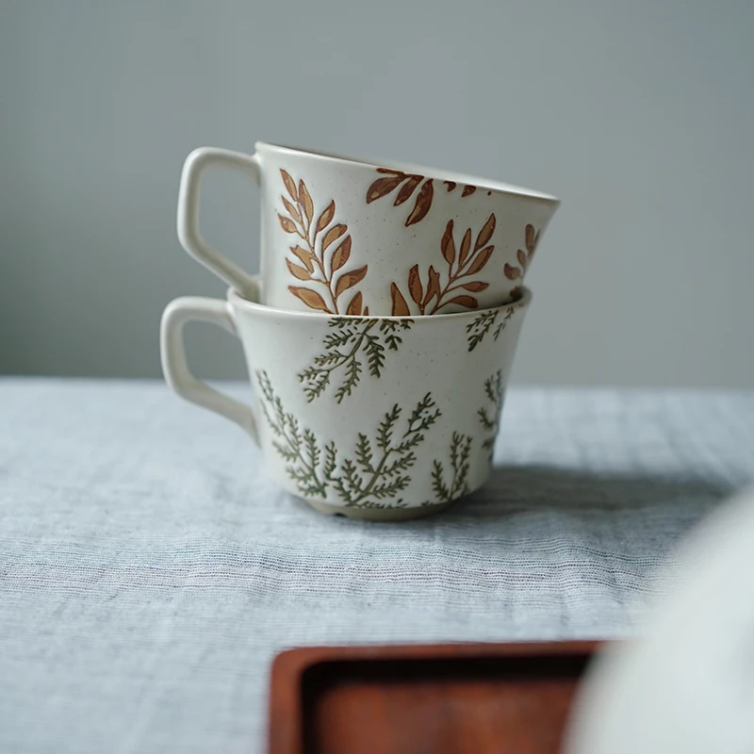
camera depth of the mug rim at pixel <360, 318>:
42.9 cm
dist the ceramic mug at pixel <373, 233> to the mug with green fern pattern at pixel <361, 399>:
5.2 cm
